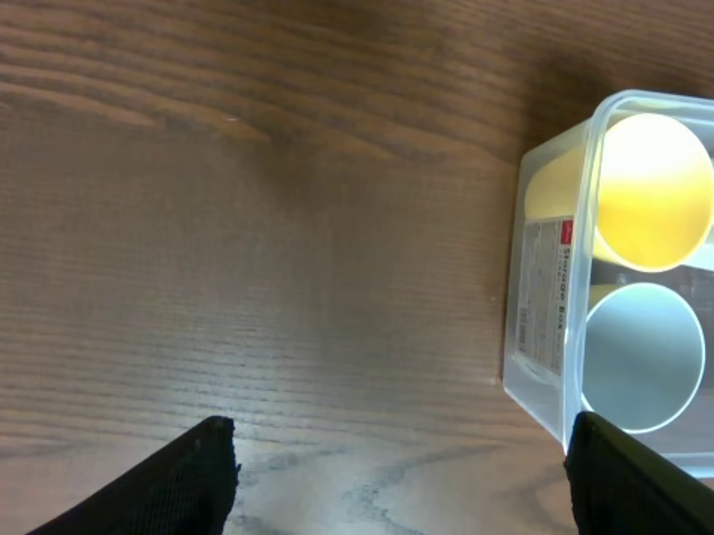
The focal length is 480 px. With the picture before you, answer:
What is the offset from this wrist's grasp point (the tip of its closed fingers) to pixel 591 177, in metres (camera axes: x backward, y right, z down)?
(-0.107, 0.094, -0.074)

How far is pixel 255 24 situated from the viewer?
0.923ft

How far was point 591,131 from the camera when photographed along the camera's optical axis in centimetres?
20.5

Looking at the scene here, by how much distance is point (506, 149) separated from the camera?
0.308 meters

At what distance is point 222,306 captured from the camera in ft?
0.941

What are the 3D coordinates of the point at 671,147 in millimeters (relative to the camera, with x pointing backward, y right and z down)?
(-228, 156, -60)

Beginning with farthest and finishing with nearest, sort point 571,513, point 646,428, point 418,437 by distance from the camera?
point 571,513
point 418,437
point 646,428

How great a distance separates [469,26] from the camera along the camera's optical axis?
30.0cm

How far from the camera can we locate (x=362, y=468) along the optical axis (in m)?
0.304

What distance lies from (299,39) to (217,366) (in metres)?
0.196

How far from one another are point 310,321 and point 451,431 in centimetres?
11.9

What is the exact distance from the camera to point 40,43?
26.6 cm

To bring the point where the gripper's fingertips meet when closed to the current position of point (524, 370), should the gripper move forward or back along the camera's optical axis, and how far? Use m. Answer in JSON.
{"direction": "forward", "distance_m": 0.170}

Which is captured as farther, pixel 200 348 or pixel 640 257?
pixel 200 348

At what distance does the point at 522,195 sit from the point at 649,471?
250mm

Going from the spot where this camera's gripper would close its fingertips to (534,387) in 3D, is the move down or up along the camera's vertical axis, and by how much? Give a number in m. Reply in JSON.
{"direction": "down", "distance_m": 0.027}

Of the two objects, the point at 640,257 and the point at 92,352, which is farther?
the point at 92,352

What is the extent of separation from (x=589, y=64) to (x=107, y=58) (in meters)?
0.293

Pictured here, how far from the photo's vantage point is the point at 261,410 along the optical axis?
29.3 centimetres

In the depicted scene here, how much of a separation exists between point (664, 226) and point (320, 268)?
190 millimetres

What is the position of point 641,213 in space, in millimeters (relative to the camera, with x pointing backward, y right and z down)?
(-248, 153, -29)

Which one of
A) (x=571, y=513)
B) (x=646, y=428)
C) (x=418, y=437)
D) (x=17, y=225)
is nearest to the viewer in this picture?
(x=646, y=428)

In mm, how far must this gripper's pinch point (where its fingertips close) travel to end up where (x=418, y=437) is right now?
230

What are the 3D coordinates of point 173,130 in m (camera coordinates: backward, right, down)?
(-0.278, -0.101, -0.076)

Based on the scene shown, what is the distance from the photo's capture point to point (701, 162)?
0.737 feet

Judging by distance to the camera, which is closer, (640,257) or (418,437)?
(640,257)

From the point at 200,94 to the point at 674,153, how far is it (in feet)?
0.833
